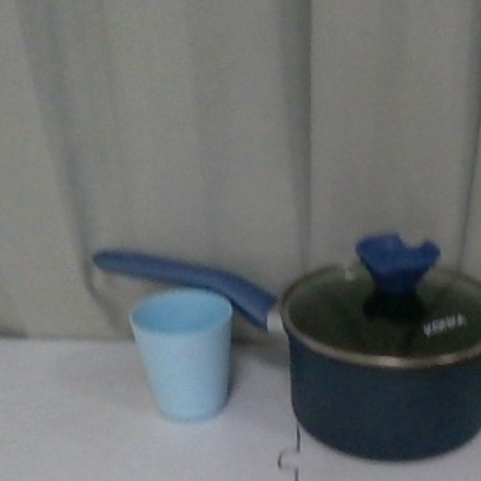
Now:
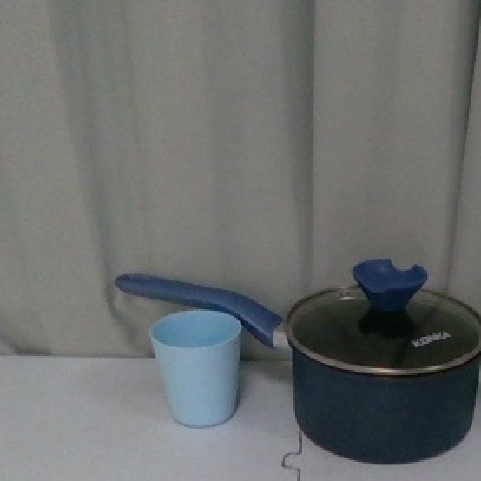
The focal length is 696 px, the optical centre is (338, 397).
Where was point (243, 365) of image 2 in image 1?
[235, 350]
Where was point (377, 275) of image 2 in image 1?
[384, 252]
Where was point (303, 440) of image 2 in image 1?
[301, 435]
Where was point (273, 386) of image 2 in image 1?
[268, 372]
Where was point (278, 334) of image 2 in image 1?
[273, 317]
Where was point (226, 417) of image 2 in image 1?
[216, 409]
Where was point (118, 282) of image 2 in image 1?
[97, 259]
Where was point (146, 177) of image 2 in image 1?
[123, 141]
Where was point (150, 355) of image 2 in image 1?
[131, 340]
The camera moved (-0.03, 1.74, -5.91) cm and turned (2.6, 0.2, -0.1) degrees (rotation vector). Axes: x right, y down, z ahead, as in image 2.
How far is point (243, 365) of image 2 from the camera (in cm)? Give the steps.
In image 1: (235, 350)
Lens distortion: small
With the camera's turn undone = (235, 350) rotated by (-2.6, -0.2, 0.1) degrees = (233, 381)
Disparity in y = 381 - 365 = 16 px
Pixels from centre = 381 - 397 = -16 px
Depth = (focal length * move down - pixels from centre * move ahead) / disparity = (696 * 1.74 - (-16) * (-5.91)) / 16 = (1211.04 - 94.56) / 16 = 1116.48 / 16 = 69.8 cm
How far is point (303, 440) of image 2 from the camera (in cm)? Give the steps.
In image 1: (301, 435)
Lens distortion: small
With the camera's turn undone = (301, 435) rotated by (-2.6, -0.2, 0.1) degrees = (298, 467)
Disparity in y = 467 - 440 = 27 px
Pixels from centre = 467 - 397 = 70 px
Depth = (focal length * move down - pixels from centre * move ahead) / disparity = (696 * 1.74 - 70 * (-5.91)) / 27 = (1211.04 - (-413.7)) / 27 = 1624.74 / 27 = 60.2 cm
